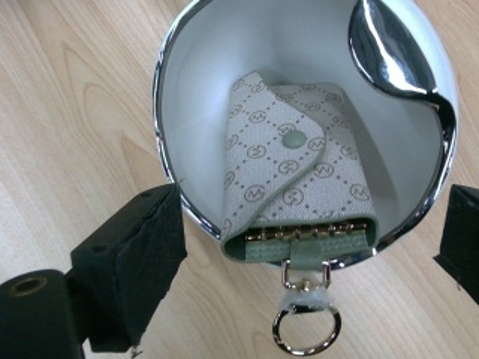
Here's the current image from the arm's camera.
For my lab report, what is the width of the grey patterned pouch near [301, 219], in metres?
It's about 0.060 m across.
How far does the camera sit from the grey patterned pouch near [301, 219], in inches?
4.9 in, roughly.
